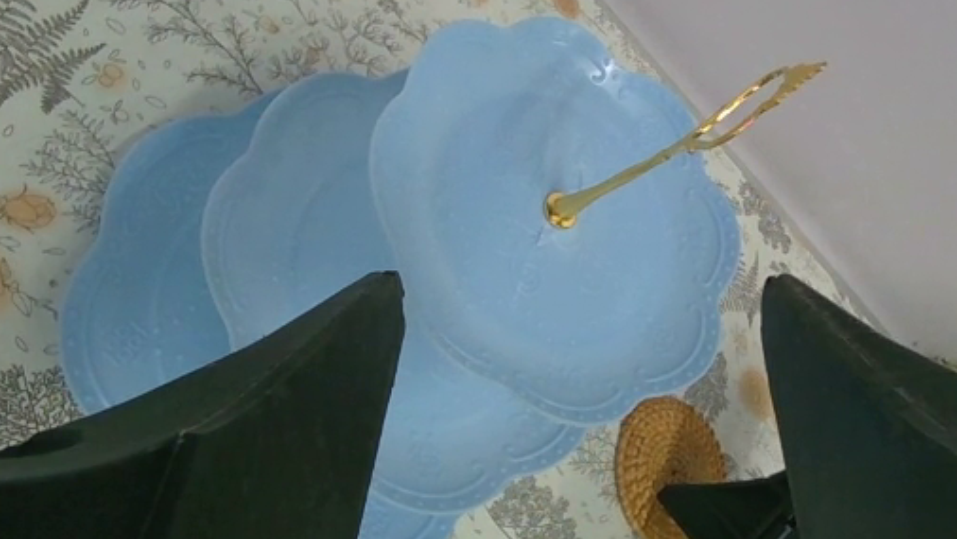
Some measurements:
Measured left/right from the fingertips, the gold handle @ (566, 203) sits 0.9 centimeters to the left.
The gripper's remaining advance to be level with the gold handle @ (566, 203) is 10.6 centimeters.
